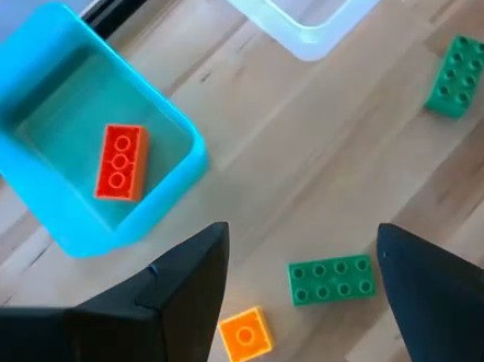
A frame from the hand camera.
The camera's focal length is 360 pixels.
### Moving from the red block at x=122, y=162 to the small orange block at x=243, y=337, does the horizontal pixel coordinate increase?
yes

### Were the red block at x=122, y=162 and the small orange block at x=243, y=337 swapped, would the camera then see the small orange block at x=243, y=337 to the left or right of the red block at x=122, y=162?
left

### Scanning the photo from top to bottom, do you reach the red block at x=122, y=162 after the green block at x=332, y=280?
no

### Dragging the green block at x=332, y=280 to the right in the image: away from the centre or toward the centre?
away from the centre

